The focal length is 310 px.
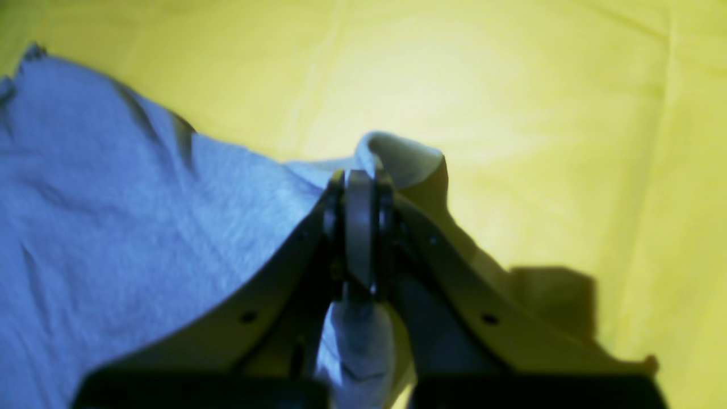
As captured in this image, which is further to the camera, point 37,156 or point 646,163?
point 37,156

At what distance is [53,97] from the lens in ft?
1.066

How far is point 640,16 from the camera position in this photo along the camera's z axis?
223mm

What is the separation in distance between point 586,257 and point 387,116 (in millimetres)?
168

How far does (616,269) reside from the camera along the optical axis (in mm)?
190

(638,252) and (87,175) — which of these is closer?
(638,252)

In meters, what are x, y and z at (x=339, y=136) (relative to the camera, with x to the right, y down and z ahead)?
(-0.022, -0.056, 0.251)

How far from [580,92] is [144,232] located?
365 millimetres

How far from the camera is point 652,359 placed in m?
0.176

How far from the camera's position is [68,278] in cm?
27.7

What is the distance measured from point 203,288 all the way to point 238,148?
11.8 cm

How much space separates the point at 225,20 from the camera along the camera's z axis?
0.310 m

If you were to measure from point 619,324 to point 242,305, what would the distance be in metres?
0.219

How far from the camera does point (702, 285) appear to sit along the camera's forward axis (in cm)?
17.8

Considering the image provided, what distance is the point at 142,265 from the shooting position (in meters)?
0.263

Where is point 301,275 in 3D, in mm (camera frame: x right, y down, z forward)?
(-15, 16, 71)
